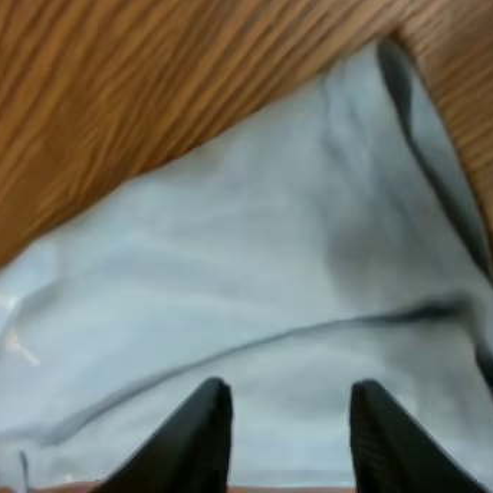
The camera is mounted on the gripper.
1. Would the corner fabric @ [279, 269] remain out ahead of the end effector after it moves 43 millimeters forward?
yes
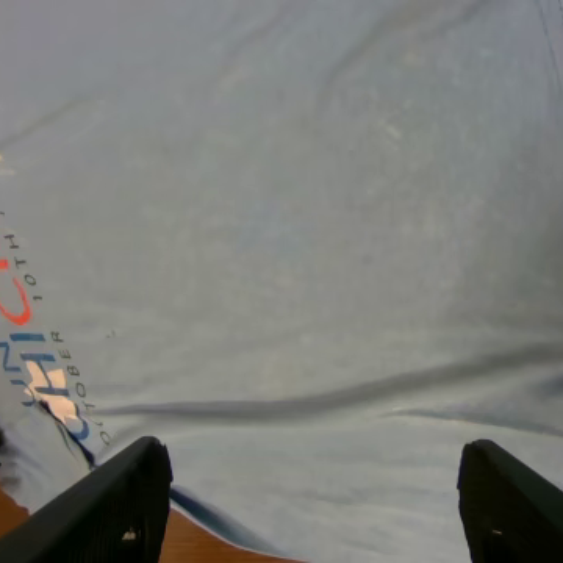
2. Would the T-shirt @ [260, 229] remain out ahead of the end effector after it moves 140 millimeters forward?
yes
